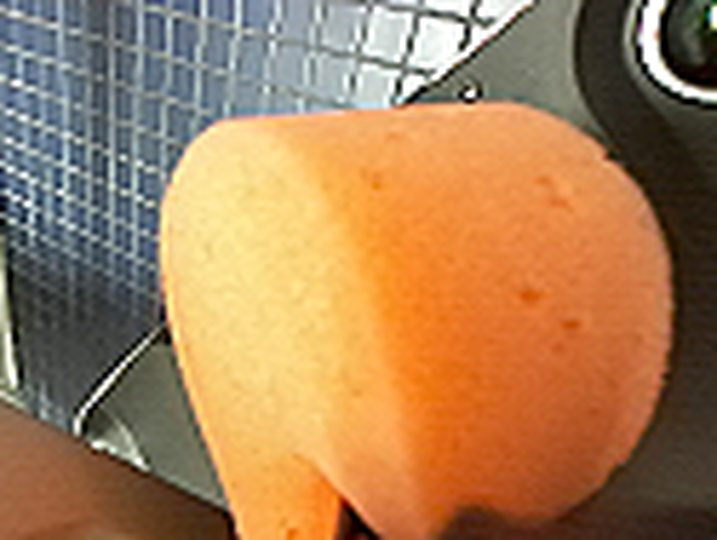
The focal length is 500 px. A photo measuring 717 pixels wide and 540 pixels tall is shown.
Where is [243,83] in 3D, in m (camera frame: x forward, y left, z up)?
(0.590, 0.137, 0.223)

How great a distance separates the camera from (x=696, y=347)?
0.214m

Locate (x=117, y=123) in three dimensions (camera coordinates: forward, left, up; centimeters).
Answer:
(70.3, 35.2, 21.4)

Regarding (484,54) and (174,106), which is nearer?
(484,54)

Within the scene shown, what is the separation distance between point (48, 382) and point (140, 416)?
0.796 m

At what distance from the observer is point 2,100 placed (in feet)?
2.639

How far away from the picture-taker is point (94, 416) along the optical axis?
1.534 ft

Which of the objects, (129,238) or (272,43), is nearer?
(272,43)

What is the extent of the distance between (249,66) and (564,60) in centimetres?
44.6

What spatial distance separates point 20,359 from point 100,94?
0.706 m

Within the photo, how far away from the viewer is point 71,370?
98.7 centimetres

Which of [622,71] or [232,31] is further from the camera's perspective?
[232,31]

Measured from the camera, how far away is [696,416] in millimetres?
220

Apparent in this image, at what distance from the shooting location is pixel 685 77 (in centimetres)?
18.8

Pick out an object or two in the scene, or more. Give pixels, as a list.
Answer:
- orange sponge (421, 313)

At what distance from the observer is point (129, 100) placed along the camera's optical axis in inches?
26.70

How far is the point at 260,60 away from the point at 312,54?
0.236ft

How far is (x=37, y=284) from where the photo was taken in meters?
0.938
